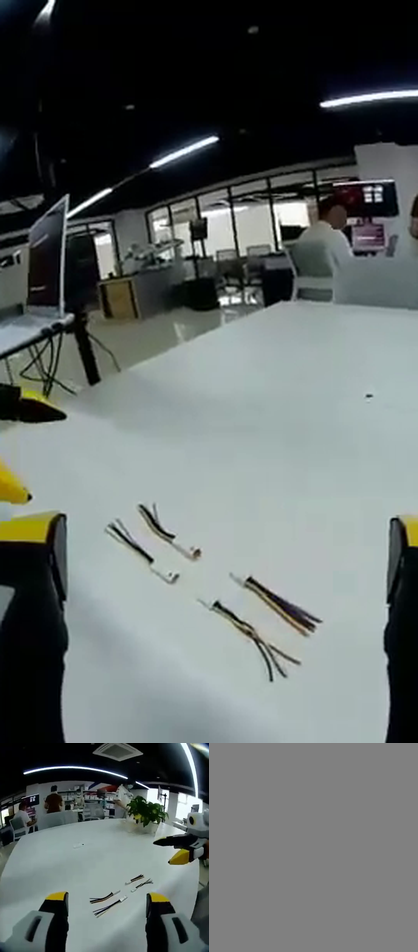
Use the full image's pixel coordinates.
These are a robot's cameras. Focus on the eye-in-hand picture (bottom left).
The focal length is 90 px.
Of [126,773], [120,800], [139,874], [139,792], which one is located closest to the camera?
[139,874]

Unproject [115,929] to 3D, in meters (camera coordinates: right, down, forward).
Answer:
(0.021, 0.182, 0.144)

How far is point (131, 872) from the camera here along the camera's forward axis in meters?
0.32

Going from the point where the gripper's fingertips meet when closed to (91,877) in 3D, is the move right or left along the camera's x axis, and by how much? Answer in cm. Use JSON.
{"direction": "left", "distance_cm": 4.8}

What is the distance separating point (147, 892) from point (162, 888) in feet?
0.21

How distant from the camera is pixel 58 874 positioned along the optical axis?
11.58 inches

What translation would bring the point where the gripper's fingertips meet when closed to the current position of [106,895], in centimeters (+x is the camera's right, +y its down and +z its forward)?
(0.0, 8.0, 11.1)

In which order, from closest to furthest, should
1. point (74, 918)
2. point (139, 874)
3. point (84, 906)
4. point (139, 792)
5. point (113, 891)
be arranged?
point (74, 918) → point (84, 906) → point (113, 891) → point (139, 874) → point (139, 792)

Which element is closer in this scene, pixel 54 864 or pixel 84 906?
pixel 84 906

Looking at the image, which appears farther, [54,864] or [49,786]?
[49,786]

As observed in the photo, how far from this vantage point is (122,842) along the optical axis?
568mm

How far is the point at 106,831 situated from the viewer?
745 millimetres

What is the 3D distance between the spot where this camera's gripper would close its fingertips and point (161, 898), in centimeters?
7.4

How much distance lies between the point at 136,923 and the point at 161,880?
0.623 feet

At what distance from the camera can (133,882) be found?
27.7 centimetres

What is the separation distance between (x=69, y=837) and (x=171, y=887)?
640 millimetres

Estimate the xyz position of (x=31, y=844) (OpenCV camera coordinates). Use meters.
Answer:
(-0.533, -0.030, 0.514)

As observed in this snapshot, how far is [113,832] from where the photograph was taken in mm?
744

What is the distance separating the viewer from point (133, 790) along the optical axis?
5.89 m

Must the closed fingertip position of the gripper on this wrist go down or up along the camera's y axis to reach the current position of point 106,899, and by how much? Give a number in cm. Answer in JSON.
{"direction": "down", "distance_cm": 8.5}

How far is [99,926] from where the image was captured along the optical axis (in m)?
0.15

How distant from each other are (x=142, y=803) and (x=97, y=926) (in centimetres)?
81.6

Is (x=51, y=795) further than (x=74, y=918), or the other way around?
(x=51, y=795)

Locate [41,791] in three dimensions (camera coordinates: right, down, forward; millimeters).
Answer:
(-3186, -2803, 3106)

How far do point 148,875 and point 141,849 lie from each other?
21.7cm

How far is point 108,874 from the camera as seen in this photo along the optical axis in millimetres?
311

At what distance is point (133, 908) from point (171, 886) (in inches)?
6.94
